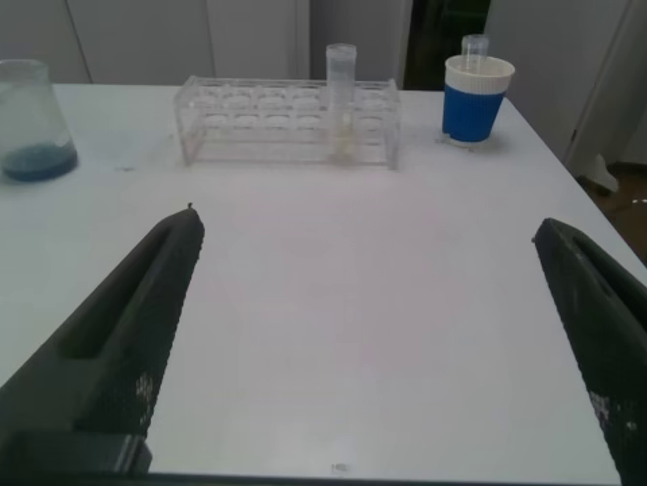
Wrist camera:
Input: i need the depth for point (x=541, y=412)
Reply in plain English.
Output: The camera sees point (x=541, y=412) at a depth of 26.4 centimeters.
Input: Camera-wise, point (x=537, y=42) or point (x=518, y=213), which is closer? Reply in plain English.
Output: Comparing point (x=537, y=42) with point (x=518, y=213), the nearer to the camera is point (x=518, y=213).
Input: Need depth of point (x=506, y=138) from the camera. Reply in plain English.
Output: The camera sees point (x=506, y=138) at a depth of 55.6 centimeters.
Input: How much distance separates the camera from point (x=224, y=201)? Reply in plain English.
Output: Point (x=224, y=201) has a depth from the camera of 43.8 centimeters.
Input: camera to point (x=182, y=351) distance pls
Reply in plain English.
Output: The distance between the lens and point (x=182, y=351) is 29.9 centimeters.
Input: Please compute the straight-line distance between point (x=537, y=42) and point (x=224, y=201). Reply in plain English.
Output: Measured point to point, point (x=537, y=42) and point (x=224, y=201) are 141.4 centimeters apart.
